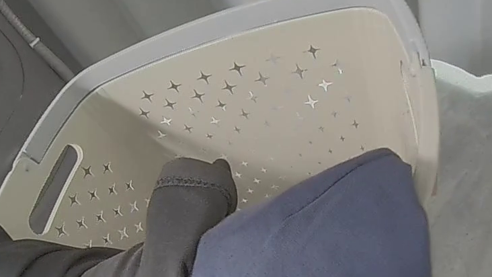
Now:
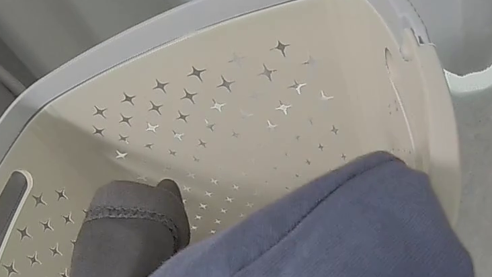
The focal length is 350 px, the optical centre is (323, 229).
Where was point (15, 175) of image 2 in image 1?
[68, 148]
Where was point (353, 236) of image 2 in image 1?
[358, 200]
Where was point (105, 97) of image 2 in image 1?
[153, 84]
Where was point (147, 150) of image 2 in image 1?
[186, 133]
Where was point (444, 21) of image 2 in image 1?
[463, 26]
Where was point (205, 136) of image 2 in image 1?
[240, 123]
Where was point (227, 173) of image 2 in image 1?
[257, 157]
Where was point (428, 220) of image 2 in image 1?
[404, 192]
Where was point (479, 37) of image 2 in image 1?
out of view
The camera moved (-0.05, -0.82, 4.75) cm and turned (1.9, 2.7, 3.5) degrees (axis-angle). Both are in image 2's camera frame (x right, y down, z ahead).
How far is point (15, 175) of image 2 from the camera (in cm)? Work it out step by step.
Match in image 1: (68, 148)
Lens distortion: too large to triangulate
Depth ≈ 28.1 cm
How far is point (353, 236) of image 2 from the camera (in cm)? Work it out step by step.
Match in image 1: (358, 200)
Lens distortion: small
Without the rotation = (358, 200) rotated by (-1.9, -2.7, -3.5) degrees = (340, 210)
Parallax in y = 210 − 236 = -26 px
Pixels from centre = 210 − 229 = -19 px
Depth = (focal length × move down − pixels from centre × move ahead) ÷ parallax = (350 × (-0.82) − (-19) × 4.75) ÷ (-26) = (-287 − (-90.25)) ÷ (-26) = -196.75 ÷ (-26) = 7.6 cm
